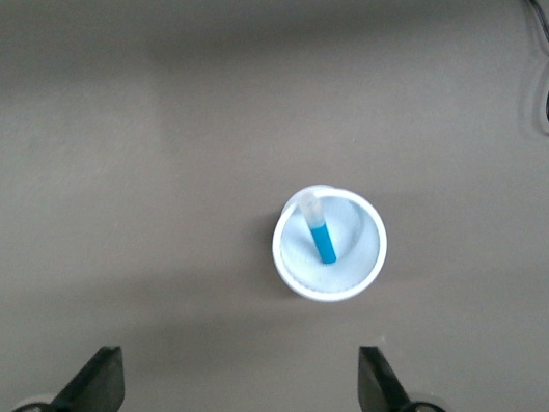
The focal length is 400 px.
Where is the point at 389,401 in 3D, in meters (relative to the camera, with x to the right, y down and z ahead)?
(0.033, 0.056, 0.113)

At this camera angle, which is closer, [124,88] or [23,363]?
[124,88]

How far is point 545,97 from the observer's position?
1.345 ft

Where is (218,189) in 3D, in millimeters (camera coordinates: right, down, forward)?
(-58, -17, 415)

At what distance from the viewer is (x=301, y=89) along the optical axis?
1.335 feet

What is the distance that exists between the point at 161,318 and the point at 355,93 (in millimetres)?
310

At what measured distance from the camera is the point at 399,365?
1.428 feet

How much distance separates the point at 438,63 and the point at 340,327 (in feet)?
0.942

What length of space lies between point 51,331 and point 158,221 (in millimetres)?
175

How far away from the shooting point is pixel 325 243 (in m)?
0.369

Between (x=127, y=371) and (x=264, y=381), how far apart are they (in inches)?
6.01

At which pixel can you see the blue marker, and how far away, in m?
(323, 240), 0.364 m

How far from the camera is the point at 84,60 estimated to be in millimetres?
402

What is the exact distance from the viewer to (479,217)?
0.421 metres

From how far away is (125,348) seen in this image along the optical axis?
1.413ft

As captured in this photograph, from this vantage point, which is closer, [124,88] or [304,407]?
[124,88]

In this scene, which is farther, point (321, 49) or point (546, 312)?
point (546, 312)

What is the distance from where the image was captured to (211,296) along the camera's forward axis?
0.426 meters
